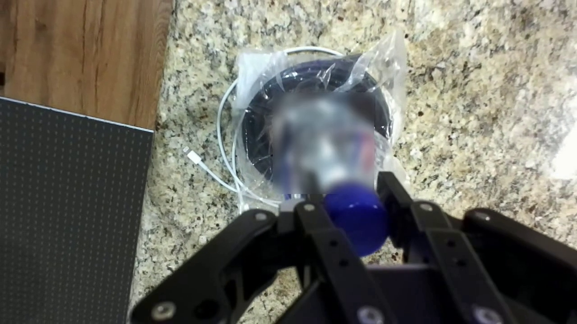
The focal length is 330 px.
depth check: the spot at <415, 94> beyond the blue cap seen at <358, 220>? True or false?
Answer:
True
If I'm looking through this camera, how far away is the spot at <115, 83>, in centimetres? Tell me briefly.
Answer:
From the lens, the spot at <115, 83> is about 110.7 centimetres away.
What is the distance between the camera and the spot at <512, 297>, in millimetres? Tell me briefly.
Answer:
In this image, the depth of the spot at <512, 297> is roughly 110 millimetres.
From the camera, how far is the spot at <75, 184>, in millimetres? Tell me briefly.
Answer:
The spot at <75, 184> lies at roughly 1201 millimetres from the camera.
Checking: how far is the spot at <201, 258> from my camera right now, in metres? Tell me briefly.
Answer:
In this image, the depth of the spot at <201, 258> is roughly 0.098 metres.
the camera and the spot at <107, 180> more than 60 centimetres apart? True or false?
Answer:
True
